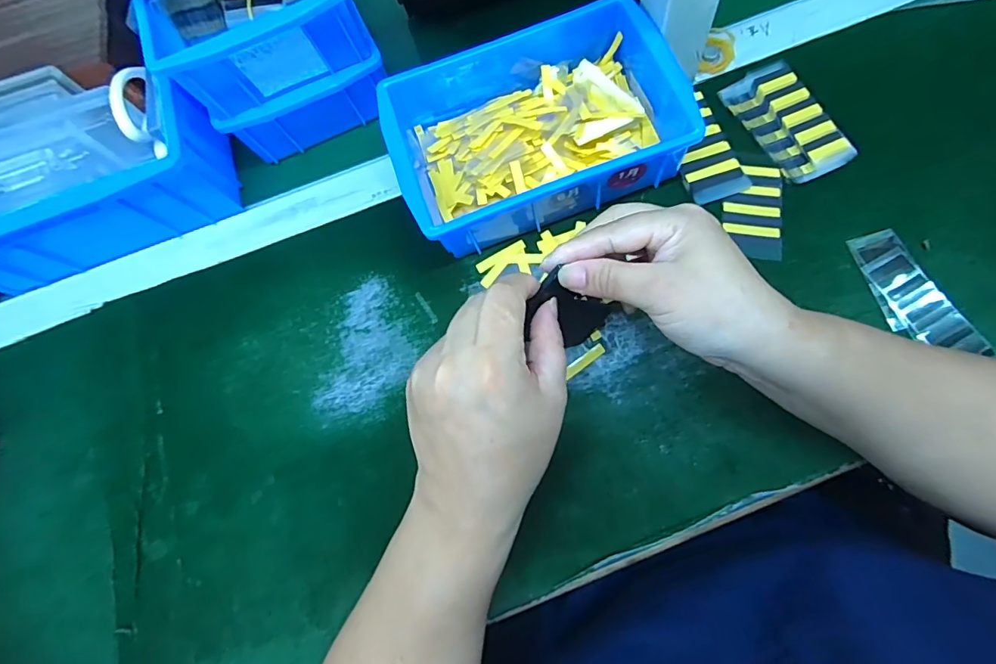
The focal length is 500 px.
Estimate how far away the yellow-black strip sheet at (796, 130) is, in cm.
38.0
